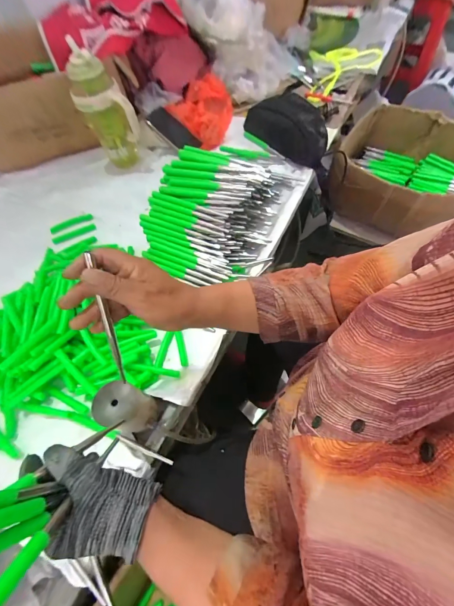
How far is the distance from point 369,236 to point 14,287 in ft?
3.62

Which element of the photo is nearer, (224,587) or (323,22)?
(224,587)

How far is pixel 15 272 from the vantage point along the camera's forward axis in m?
0.76

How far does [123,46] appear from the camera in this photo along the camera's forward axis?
70.3 centimetres

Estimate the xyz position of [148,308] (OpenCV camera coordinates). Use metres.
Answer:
(-0.080, 0.006, 0.273)

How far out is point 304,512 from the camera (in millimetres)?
211

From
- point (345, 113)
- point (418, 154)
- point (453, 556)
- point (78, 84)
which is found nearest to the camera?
point (453, 556)

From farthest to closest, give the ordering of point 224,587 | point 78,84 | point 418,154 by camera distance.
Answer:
point 418,154, point 78,84, point 224,587

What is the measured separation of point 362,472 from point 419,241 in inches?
8.98

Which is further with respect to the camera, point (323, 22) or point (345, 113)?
point (323, 22)

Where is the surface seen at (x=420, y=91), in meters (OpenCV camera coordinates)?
(1.025, -1.118, 1.415)

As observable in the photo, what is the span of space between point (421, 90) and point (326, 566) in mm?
2031

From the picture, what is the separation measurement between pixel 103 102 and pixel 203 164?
0.28m

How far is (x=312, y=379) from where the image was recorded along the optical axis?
311 mm

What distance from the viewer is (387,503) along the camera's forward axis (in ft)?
0.49

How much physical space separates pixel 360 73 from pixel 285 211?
0.69 meters

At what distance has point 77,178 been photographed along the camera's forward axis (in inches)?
29.47

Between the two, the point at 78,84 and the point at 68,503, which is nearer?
the point at 68,503

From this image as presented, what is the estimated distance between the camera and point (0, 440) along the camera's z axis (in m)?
0.46

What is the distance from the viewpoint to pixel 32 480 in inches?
9.39

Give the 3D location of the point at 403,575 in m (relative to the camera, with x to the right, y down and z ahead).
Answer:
(0.095, 0.147, 0.138)

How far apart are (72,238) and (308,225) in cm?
93.7

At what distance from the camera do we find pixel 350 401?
0.803ft
